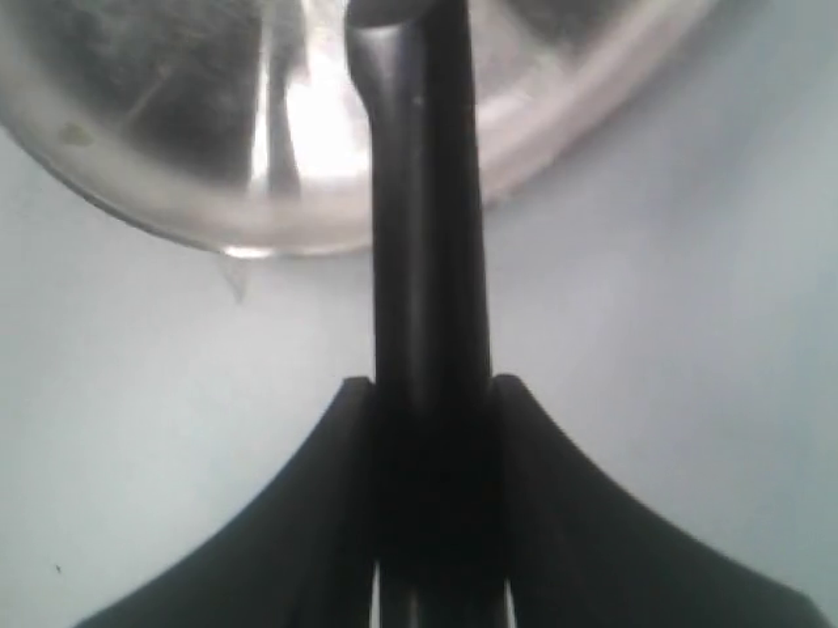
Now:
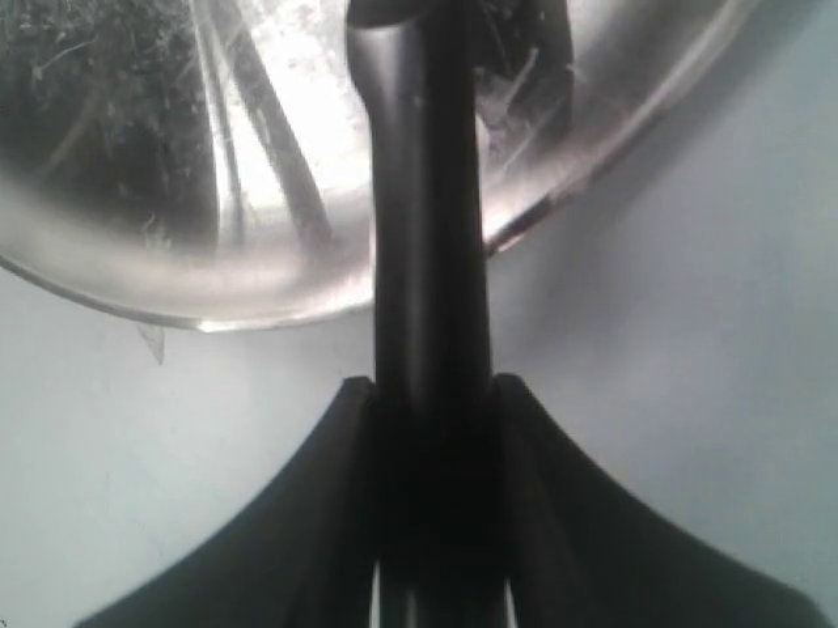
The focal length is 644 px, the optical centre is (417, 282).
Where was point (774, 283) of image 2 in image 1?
[740, 203]
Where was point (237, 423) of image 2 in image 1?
[310, 348]
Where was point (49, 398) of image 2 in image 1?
[138, 340]
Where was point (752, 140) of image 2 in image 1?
[720, 97]
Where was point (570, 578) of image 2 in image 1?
on the gripper
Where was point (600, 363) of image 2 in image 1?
[611, 274]
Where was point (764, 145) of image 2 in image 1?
[729, 101]
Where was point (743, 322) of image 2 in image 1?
[718, 234]
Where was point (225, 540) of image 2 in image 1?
on the gripper
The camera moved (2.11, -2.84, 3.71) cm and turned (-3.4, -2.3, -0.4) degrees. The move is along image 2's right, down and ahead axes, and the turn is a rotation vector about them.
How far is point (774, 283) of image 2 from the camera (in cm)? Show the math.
Same point in image 1: (740, 203)
Lens distortion: small
With the camera's turn undone = (740, 203) rotated by (3.4, 2.3, 0.4) degrees = (777, 164)
Disparity in y = 164 - 283 = -119 px
Pixels from centre = 164 - 282 = -118 px
Depth = (focal length × move down - pixels from centre × move ahead) / disparity = (644 × (-2.84) - (-118) × 3.71) / (-119) = (-1828.96 - (-437.78)) / (-119) = -1391.18 / (-119) = 11.7 cm
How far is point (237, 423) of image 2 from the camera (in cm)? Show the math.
Same point in image 1: (310, 348)
Lens distortion: small
With the camera's turn undone = (310, 348) rotated by (3.4, 2.3, 0.4) degrees = (336, 309)
Disparity in y = 309 - 423 = -114 px
Pixels from centre = 309 - 282 = 27 px
Depth = (focal length × move down - pixels from centre × move ahead) / disparity = (644 × (-2.84) - 27 × 3.71) / (-114) = (-1828.96 - 100.17) / (-114) = -1929.13 / (-114) = 16.9 cm
